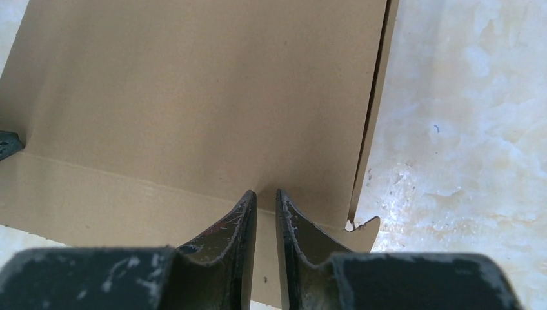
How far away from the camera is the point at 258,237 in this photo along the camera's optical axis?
158 mm

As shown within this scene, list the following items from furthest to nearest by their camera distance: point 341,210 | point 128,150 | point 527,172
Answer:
1. point 527,172
2. point 128,150
3. point 341,210

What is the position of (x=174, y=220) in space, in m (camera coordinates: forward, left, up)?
(0.167, 0.060, -0.038)

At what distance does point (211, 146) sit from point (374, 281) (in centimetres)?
14.3

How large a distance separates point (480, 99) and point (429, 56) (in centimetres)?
5.1

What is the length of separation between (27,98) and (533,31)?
0.362 meters

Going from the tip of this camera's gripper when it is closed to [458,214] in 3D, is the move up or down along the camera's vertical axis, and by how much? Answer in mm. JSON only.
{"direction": "down", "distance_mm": 25}

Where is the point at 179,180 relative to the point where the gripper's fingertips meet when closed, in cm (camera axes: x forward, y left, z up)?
(1.8, 5.2, 0.6)

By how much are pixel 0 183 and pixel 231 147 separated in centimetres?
17.0

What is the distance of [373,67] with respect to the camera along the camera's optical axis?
16.0 centimetres

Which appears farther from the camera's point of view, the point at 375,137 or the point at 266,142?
the point at 375,137

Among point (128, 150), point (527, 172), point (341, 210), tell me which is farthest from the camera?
point (527, 172)

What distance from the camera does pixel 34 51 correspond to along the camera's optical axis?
0.636 feet

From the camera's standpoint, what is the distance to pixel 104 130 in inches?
6.99

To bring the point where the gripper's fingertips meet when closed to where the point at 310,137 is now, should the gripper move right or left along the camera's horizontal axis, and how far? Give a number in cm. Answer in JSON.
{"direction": "right", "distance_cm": 2.5}

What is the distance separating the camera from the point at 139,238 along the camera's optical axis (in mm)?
172

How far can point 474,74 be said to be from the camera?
8.27 inches

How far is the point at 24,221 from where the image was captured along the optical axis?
0.623 feet

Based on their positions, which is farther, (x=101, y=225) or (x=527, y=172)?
(x=527, y=172)

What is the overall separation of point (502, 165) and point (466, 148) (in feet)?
0.091

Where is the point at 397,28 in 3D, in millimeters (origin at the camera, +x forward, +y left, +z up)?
(220, -99, 102)

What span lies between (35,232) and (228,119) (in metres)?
0.157

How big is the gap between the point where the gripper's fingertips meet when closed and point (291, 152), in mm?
28

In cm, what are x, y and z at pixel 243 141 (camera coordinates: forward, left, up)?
(16.2, 1.8, 0.9)

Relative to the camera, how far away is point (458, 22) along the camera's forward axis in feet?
0.691

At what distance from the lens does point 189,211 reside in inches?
6.52

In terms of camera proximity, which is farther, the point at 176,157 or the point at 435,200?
the point at 435,200
